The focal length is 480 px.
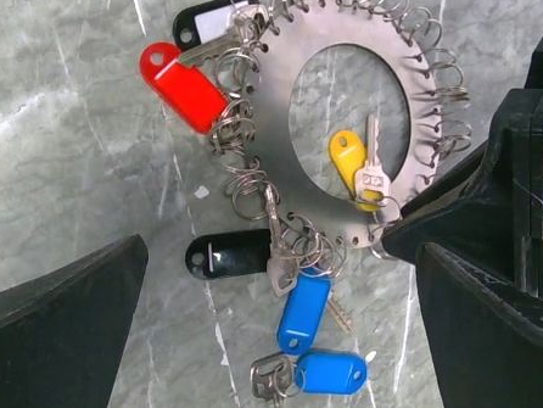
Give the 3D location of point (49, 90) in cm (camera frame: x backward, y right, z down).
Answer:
(-19.8, -9.1, -4.7)

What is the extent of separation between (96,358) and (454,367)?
86 mm

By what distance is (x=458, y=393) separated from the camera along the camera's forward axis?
0.357ft

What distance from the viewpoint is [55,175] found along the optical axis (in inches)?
7.93

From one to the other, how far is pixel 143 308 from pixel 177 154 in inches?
2.84

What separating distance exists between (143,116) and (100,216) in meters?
0.048

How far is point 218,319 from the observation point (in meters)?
0.237

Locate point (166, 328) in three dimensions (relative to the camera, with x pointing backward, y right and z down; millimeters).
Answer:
(-226, -49, 58)

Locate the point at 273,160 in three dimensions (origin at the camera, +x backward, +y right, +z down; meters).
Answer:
(-0.243, 0.001, -0.022)

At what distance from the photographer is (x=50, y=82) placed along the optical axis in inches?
7.81

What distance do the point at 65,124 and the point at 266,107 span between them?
0.306ft

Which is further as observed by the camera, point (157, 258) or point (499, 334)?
point (157, 258)

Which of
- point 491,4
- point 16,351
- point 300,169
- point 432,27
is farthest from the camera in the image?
point 491,4

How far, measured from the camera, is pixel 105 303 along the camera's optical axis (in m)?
0.123

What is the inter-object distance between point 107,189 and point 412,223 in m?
0.137

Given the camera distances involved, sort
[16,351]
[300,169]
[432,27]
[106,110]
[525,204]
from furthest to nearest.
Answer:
[432,27], [300,169], [106,110], [525,204], [16,351]

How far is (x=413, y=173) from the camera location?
0.288m

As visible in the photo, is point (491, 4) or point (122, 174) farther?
point (491, 4)

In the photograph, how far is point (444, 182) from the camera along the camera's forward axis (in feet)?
0.760

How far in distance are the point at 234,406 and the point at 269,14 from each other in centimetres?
19.9

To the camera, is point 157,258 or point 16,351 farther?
point 157,258

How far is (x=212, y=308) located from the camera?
23.5 centimetres

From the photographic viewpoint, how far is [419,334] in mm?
299
